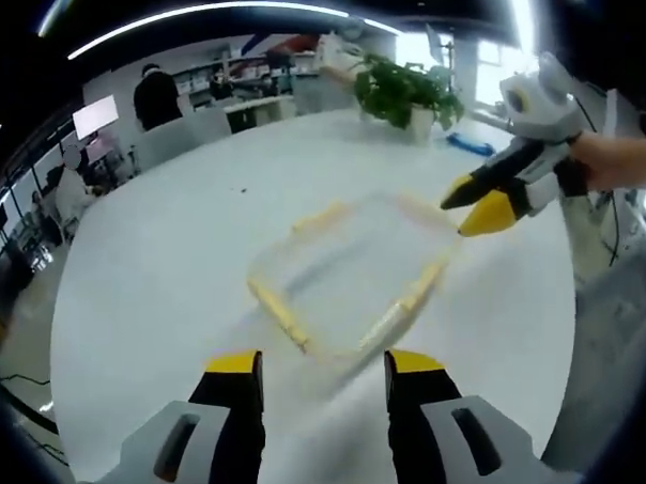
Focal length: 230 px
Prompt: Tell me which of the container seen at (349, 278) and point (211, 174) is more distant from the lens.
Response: point (211, 174)

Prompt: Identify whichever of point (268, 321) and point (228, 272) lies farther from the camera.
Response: point (228, 272)

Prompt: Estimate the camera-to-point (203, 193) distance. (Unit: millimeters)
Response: 479 mm

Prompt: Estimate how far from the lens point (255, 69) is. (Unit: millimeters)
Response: 3375 mm

